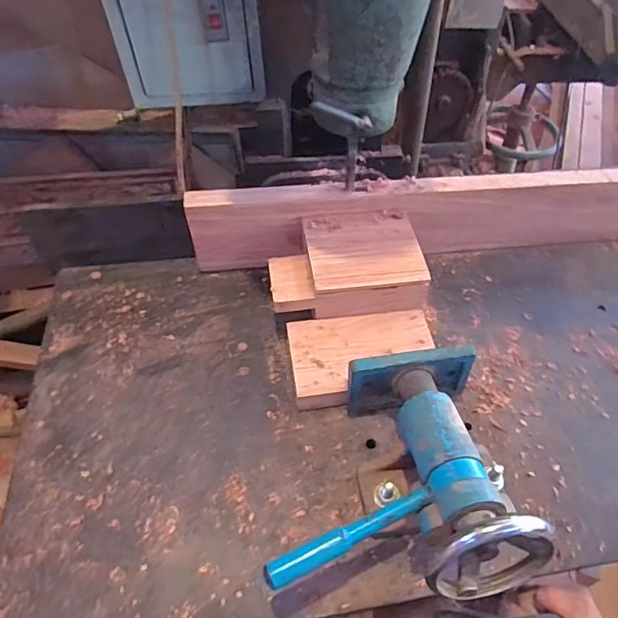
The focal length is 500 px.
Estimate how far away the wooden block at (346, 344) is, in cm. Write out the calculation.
Endpoints: (291, 364), (434, 345)
Real size ≈ 16.0 cm
Size in the image = √((434 − 291)² + (364 − 345)²) = 144 px
Depth = focal length × real size / size in the image = 500 × 16.0 / 144 = 55.6 cm
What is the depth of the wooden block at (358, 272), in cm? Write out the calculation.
Endpoints: (309, 268), (428, 268)
Real size ≈ 13.9 cm
Size in the image = 428 − 309 = 119 px
Depth = focal length × real size / size in the image = 500 × 13.9 / 119 = 58.4 cm
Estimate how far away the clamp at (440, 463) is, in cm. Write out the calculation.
Endpoints: (264, 567), (545, 567)
Real size ≈ 24.2 cm
Size in the image = 545 − 264 = 281 px
Depth = focal length × real size / size in the image = 500 × 24.2 / 281 = 43.1 cm
